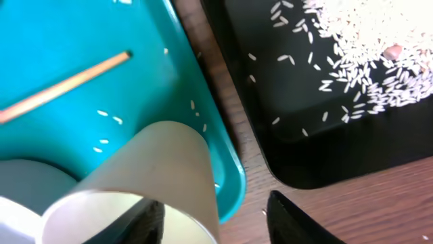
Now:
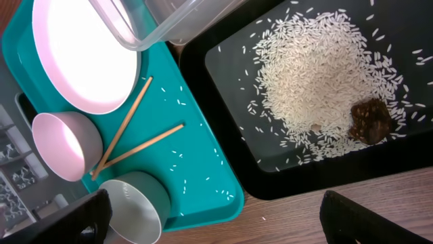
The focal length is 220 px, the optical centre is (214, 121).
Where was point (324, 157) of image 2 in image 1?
[386, 107]
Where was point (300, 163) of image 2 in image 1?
[345, 119]
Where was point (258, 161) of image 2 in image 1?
[275, 122]
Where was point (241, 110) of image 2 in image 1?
[257, 18]
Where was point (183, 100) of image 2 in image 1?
out of view
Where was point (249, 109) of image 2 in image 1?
[275, 15]
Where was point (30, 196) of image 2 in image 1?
out of view
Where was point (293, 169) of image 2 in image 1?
[333, 131]
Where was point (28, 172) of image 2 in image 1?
out of view
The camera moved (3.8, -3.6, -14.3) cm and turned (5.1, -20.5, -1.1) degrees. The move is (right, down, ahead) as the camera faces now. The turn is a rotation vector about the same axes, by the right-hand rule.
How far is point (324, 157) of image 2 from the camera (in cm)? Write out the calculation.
Match in image 1: (386, 107)
Lens distortion: small
Without the rotation = (386, 107) rotated by (-5.1, 20.5, 1.1) degrees = (573, 131)
Parallax in x = 573 - 324 = 249 px
Pixels from centre = 573 - 214 = 359 px
Depth = (focal length × move right - pixels from centre × move ahead) / parallax = (220 × 3.8 - 359 × (-14.3)) / 249 = (836 - (-5133.7)) / 249 = 5969.7 / 249 = 24.0 cm
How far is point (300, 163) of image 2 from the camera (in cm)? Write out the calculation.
Match in image 1: (345, 119)
Lens distortion: small
Without the rotation = (345, 119) rotated by (-5.1, 20.5, 1.1) degrees = (489, 146)
Parallax in x = 489 - 300 = 189 px
Pixels from centre = 489 - 214 = 275 px
Depth = (focal length × move right - pixels from centre × move ahead) / parallax = (220 × 3.8 - 275 × (-14.3)) / 189 = (836 - (-3932.5)) / 189 = 4768.5 / 189 = 25.2 cm
